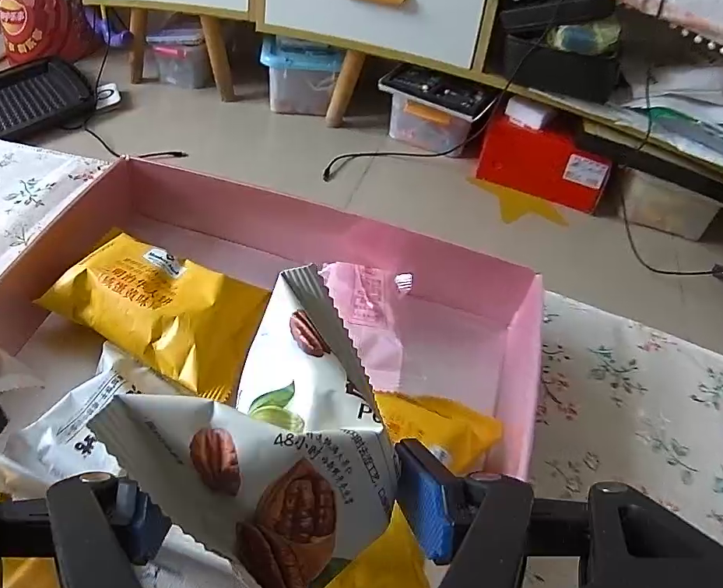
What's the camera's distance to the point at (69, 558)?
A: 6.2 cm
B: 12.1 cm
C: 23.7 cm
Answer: A
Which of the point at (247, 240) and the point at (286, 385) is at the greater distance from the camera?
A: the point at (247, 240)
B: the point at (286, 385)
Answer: A
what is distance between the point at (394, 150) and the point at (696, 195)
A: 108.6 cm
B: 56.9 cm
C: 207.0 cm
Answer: B
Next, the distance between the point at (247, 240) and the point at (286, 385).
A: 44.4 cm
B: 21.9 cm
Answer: B
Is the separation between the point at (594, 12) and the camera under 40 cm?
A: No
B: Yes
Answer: A
